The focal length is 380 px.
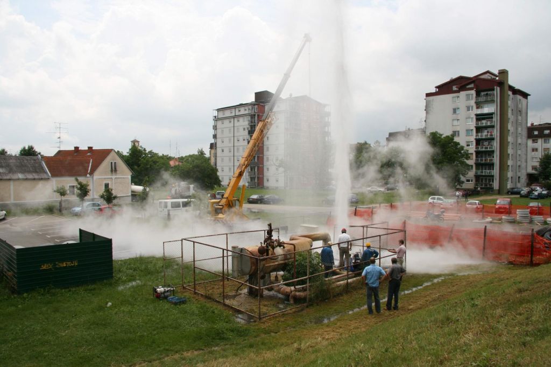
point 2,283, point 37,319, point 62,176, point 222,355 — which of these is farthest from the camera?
point 62,176

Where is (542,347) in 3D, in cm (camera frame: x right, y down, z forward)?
(379, 233, 538)

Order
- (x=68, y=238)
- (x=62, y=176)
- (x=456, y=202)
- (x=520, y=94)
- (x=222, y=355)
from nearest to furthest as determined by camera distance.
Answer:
(x=222, y=355) → (x=68, y=238) → (x=456, y=202) → (x=62, y=176) → (x=520, y=94)

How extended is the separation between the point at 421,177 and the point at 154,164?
44918 mm

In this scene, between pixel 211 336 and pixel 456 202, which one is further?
pixel 456 202

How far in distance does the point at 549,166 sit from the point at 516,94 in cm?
1479

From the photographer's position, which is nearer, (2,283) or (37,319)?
(37,319)

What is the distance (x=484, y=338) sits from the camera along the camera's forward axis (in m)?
6.25

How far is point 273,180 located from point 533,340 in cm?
7074

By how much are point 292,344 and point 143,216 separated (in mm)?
27970

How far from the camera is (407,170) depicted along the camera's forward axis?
47.5 meters

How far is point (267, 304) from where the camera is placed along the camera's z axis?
11.9 m

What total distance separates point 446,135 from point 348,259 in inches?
2183

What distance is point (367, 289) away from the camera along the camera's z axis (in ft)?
35.4

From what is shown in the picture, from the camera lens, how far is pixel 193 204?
108 feet

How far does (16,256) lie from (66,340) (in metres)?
5.16

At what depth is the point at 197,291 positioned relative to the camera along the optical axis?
12.7 metres

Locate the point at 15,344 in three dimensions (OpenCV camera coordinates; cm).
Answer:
(-598, 369, 873)

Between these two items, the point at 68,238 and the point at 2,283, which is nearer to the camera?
the point at 2,283

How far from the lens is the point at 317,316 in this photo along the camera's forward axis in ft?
35.9

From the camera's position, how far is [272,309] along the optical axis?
1142cm

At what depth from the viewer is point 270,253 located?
12539 millimetres

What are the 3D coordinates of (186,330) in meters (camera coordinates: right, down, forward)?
(-2.25, 3.72, 9.65)
